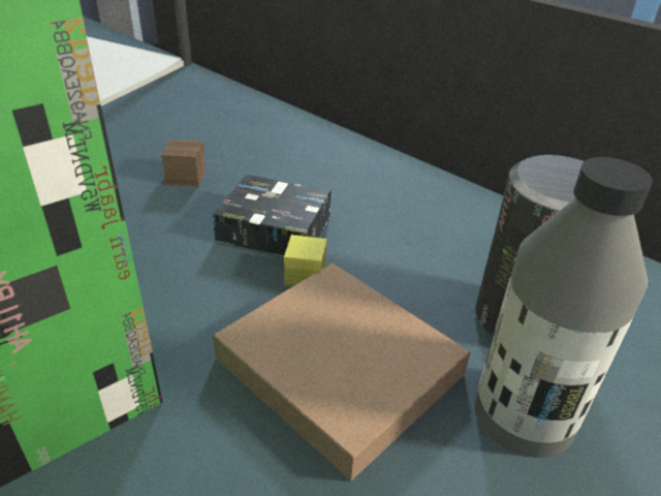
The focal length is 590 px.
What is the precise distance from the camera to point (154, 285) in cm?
44.9

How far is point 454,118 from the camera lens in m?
0.749

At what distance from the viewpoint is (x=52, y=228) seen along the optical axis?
0.849 feet

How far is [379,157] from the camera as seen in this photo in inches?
24.67

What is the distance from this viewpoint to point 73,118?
0.240 m

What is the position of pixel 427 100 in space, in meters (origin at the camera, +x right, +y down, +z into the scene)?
(0.126, -0.192, 0.766)

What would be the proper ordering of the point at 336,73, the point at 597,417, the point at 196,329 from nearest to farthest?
the point at 597,417 → the point at 196,329 → the point at 336,73

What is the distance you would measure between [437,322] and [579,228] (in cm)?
17.6

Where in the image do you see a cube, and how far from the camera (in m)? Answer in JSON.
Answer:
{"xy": [304, 258], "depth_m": 0.437}

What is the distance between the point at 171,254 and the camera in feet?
1.576

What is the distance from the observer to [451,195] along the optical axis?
1.872ft

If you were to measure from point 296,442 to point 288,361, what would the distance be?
49mm

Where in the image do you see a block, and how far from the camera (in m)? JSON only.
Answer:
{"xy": [184, 162], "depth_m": 0.550}

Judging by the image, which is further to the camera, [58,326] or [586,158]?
[586,158]

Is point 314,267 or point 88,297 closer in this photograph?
point 88,297

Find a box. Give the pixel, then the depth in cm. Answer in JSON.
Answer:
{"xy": [341, 365], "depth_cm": 36.3}

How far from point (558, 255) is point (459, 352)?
0.121 meters

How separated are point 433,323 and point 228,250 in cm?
17.8

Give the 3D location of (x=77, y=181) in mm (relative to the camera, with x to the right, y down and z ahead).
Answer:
(-110, -29, 255)

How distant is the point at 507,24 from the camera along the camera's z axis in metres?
0.650
